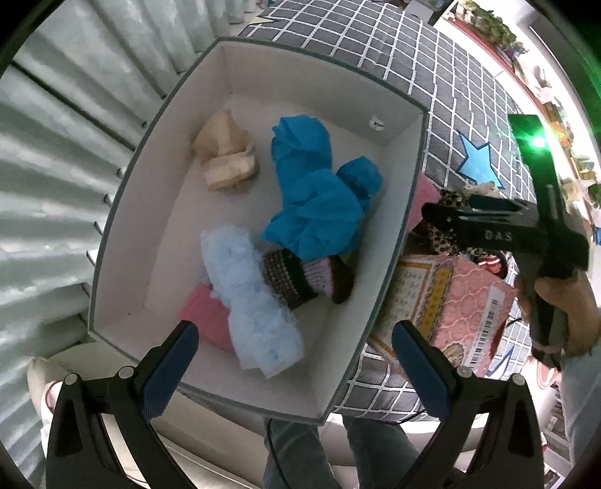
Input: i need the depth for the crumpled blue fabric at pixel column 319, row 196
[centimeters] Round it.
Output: 16 cm.
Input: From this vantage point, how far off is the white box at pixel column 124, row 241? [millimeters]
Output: 151 mm.
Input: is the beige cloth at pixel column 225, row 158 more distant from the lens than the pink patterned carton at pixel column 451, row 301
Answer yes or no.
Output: Yes.
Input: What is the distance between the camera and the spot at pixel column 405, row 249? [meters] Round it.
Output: 0.25 m.
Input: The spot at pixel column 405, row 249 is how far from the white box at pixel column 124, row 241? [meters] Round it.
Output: 0.29 m.
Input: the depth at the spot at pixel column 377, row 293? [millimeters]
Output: 152 mm.
